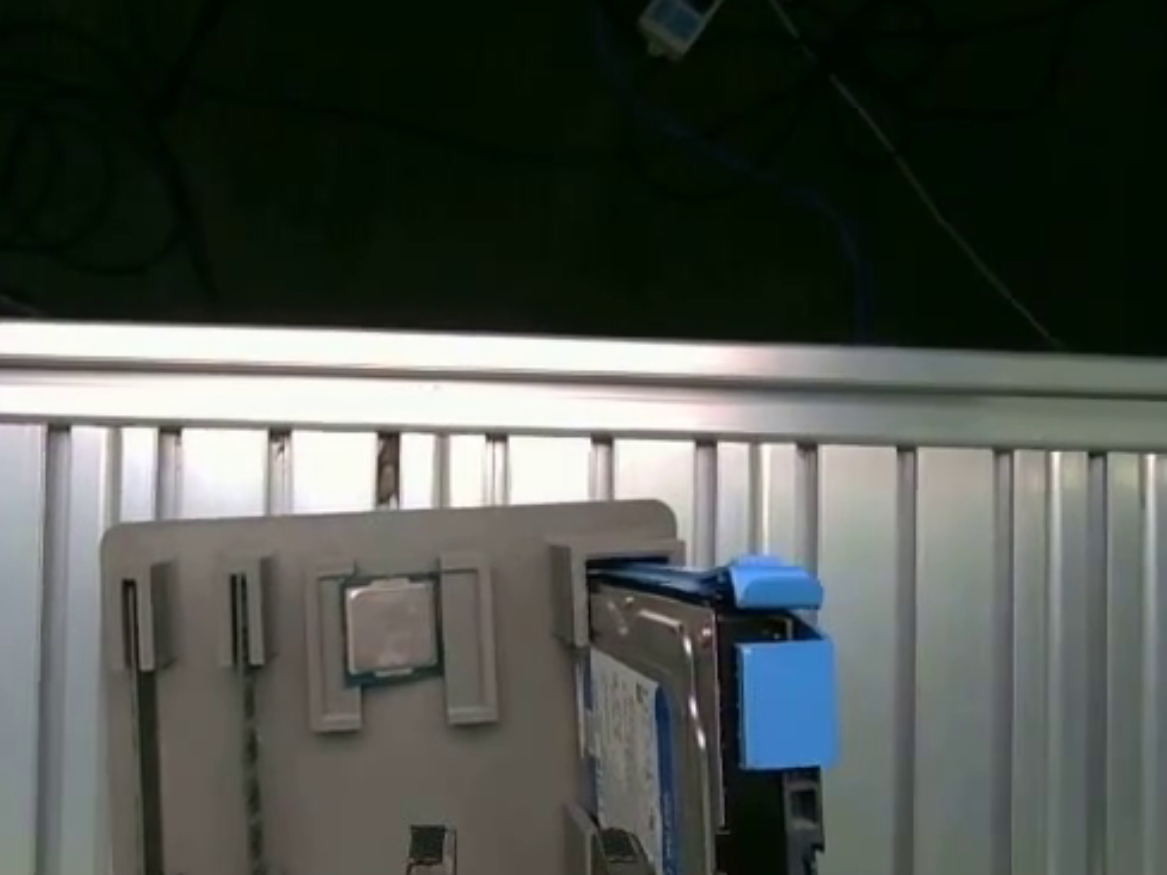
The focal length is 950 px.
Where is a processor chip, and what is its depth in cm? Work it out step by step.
Pixel: (393, 625)
Endpoints: (390, 577), (390, 677)
Span in the image = 677 - 577 = 100 px
Actual span ≈ 3.5 cm
Distance from the camera = focal length · actual span / span in the image = 950 · 3.5 / 100 = 33.2 cm
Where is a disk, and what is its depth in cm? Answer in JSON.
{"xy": [656, 742], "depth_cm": 23.8}
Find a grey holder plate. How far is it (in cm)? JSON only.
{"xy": [202, 754], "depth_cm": 33.4}
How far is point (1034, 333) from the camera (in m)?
1.28
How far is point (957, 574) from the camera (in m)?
0.37
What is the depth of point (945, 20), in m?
1.27
